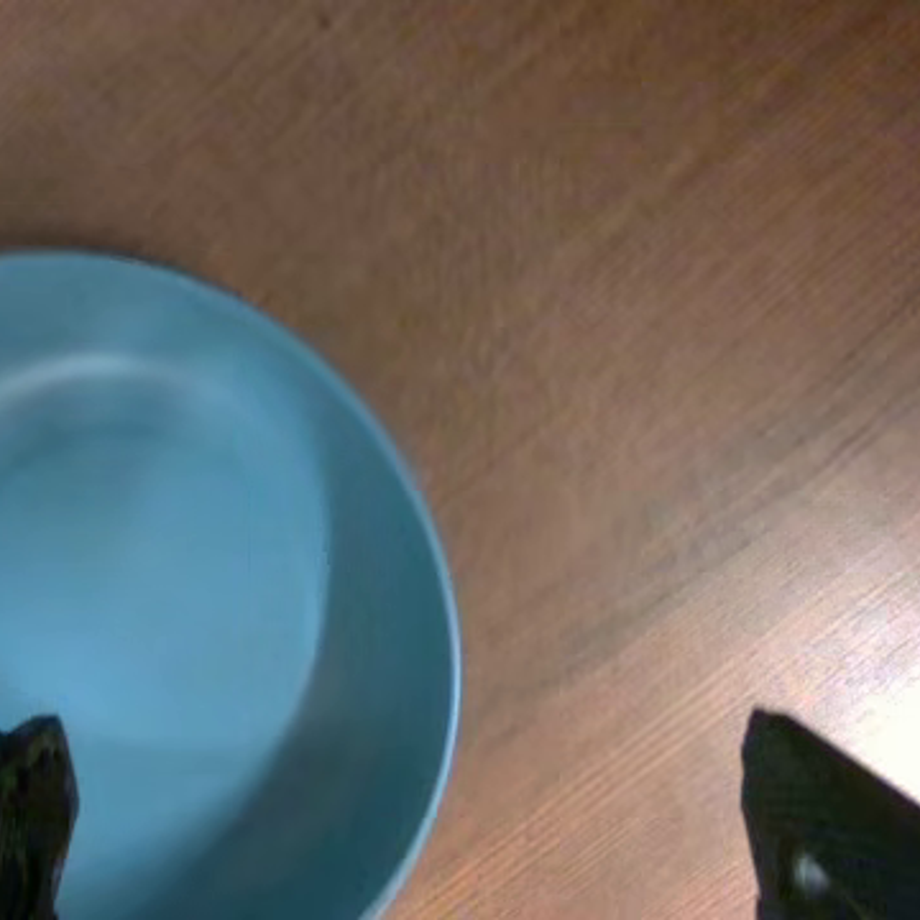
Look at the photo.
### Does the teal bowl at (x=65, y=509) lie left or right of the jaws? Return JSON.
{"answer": "left"}

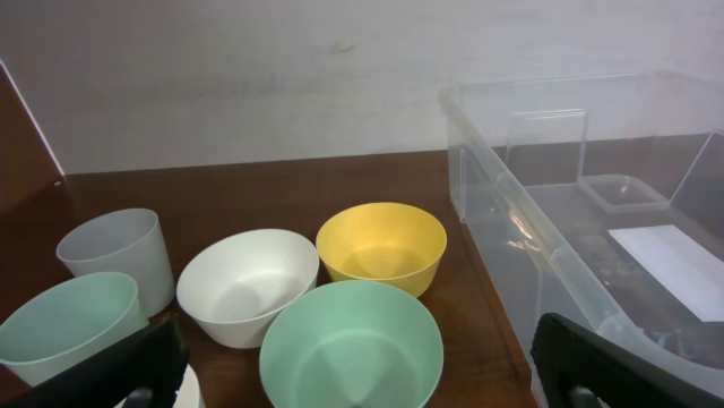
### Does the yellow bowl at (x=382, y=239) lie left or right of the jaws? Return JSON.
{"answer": "right"}

